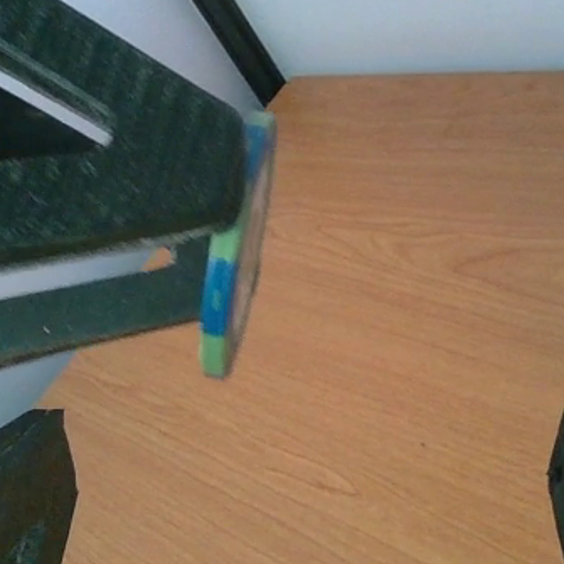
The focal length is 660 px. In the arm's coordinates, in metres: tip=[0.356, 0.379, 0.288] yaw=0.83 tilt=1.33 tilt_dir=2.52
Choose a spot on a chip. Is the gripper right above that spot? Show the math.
Chip: at (229, 260)
Spot straight below the gripper: (312, 449)
Error right in the image ≈ 0.005 m, ignoring height (the point only appears left of the landing spot because of the viewpoint)
Error up in the image ≈ 0.006 m
Image right, in the arm's axes = (cos(yaw), sin(yaw)) = (cos(0.83), sin(0.83)) = (0.675, 0.738)
Image up, in the arm's axes = (-sin(yaw), cos(yaw)) = (-0.738, 0.675)
Move = error right × image right + error up × image up = 0.005 × (0.675, 0.738) + 0.006 × (-0.738, 0.675) = (-0.001, 0.008) m
New position = tip + move = (0.356, 0.379) + (-0.001, 0.008) = (0.355, 0.387) m
Length of the move = √((-0.001)² + 0.008²) = 0.008 m
Lined up (within 0.02 m)? 0.008 < 0.02, so yes
